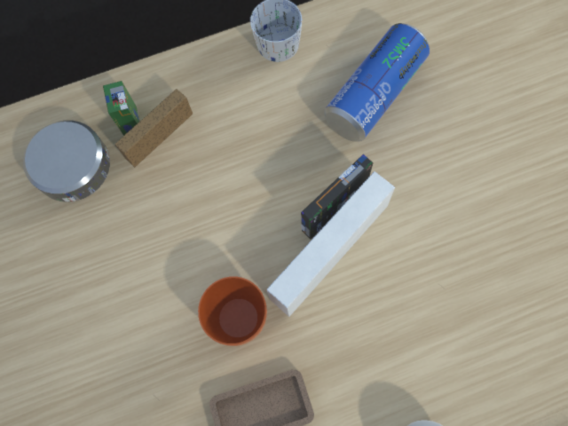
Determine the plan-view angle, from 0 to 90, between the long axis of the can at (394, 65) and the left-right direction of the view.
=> approximately 53°
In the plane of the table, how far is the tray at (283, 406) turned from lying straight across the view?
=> approximately 18°
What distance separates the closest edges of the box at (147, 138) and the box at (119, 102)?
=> approximately 1.0 centimetres
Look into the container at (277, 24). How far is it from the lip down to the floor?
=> approximately 4.2 centimetres
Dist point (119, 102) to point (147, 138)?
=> approximately 4.7 centimetres
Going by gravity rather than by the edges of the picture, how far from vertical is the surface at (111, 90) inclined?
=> approximately 90°
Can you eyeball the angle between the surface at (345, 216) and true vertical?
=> approximately 90°
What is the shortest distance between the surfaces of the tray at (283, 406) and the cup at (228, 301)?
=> approximately 3.8 centimetres
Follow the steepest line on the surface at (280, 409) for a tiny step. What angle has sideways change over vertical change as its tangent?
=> approximately 90°
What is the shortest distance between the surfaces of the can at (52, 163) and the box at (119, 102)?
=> approximately 2.3 centimetres
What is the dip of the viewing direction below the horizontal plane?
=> approximately 72°
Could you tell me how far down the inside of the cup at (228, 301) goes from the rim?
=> approximately 5.1 centimetres
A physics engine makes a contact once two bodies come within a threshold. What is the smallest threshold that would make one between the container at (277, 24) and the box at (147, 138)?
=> approximately 10.4 centimetres
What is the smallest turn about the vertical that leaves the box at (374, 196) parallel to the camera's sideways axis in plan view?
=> approximately 48°
